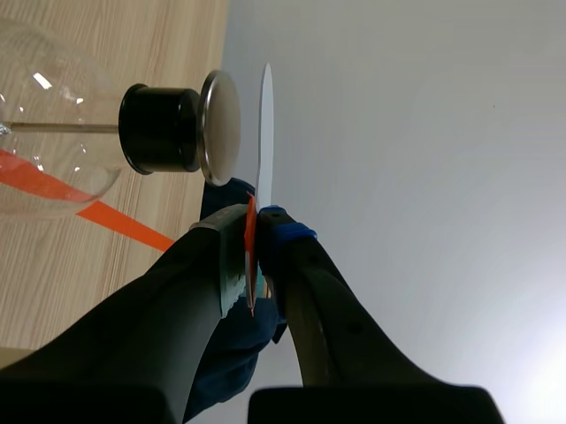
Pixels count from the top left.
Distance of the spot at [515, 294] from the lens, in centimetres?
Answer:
~106.3 centimetres.
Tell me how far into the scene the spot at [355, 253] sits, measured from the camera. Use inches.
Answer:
~42.1 inches.
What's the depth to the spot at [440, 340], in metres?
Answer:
~1.190 metres.
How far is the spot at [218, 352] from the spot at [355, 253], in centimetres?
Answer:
~59.8 centimetres.
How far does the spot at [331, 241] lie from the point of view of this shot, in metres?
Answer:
~1.061 metres.
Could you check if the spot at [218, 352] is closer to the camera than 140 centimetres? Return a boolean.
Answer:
True
